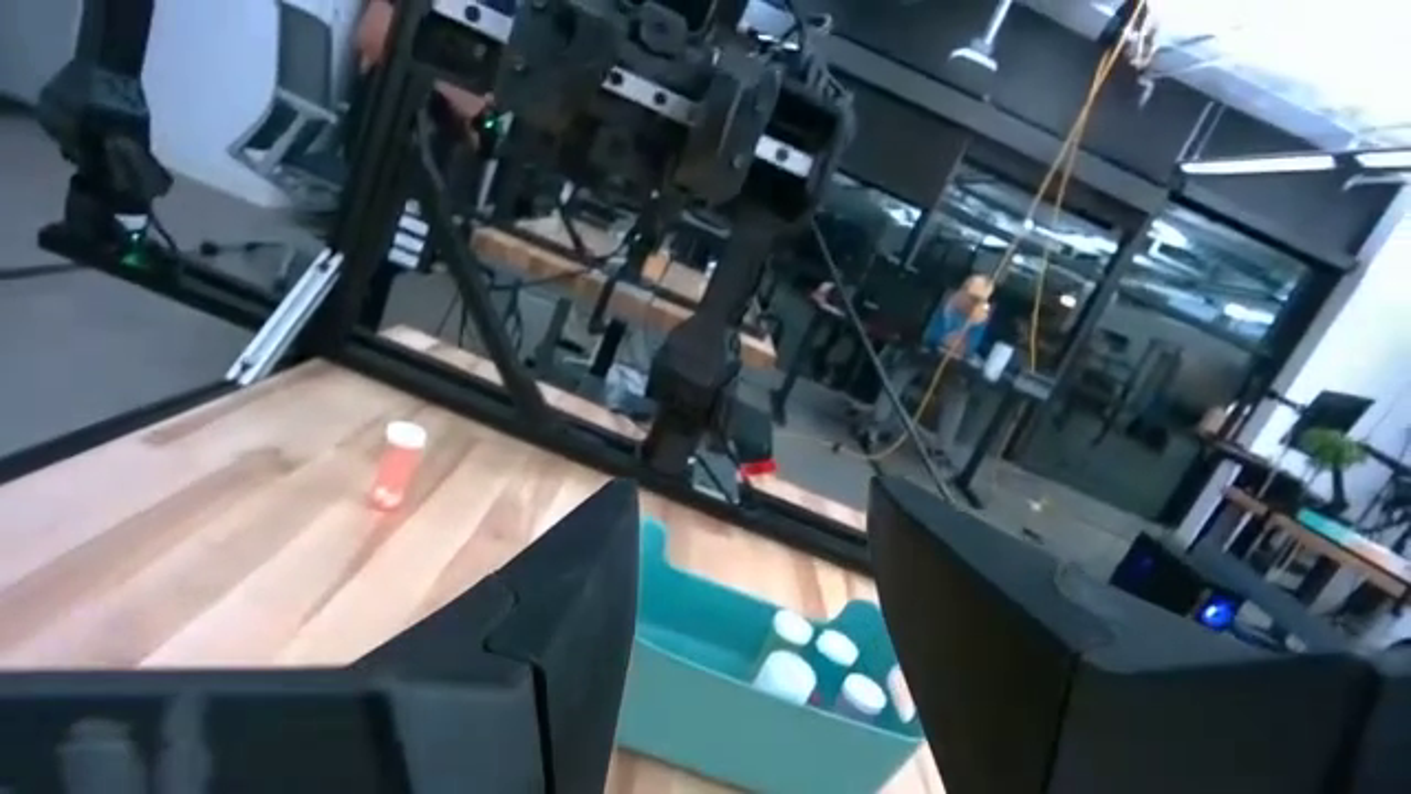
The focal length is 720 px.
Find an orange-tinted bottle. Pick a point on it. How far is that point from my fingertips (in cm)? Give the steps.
Where the fingertips would meet: at (771, 514), depth: about 10.9 cm
Orange-tinted bottle: at (395, 466), depth: about 50.9 cm
Ahead = object depth - fingertip depth = 50.9 - 10.9 = 40.0 cm
Right of the fingertips: about -22.8 cm
Down from the fingertips: about 3.5 cm
Distance = sqrt(ahead^2 + right^2 + down^2) = sqrt(40.0^2 + (-22.8)^2 + 3.5^2) = 46.2 cm
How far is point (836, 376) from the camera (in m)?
4.411
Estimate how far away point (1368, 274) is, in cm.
403.2
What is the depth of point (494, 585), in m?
0.071
